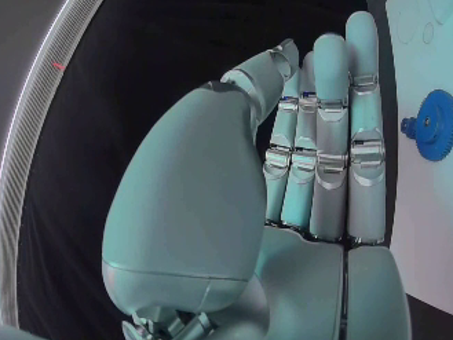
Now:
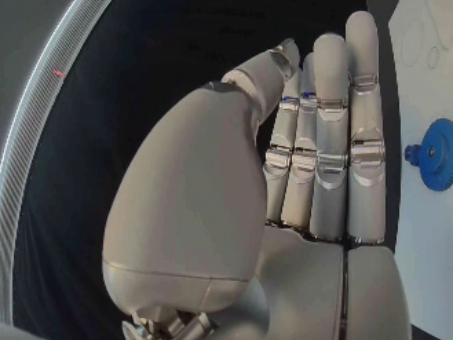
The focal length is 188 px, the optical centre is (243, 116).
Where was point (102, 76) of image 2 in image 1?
[102, 66]
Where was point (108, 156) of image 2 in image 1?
[109, 144]
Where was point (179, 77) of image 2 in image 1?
[179, 64]
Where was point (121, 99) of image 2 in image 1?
[121, 88]
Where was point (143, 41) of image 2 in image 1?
[142, 30]
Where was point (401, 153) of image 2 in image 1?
[398, 130]
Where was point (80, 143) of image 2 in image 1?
[81, 134]
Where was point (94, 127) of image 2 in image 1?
[95, 117]
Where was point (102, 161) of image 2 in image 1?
[103, 150]
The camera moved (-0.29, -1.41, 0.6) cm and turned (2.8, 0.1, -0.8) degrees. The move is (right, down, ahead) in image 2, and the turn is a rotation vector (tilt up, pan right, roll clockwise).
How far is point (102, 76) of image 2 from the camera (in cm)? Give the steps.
In image 1: (102, 66)
Lens distortion: too large to triangulate
Depth ≈ 90.0 cm
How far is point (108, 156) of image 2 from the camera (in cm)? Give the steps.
In image 1: (109, 144)
Lens distortion: too large to triangulate
Depth ≈ 73.2 cm
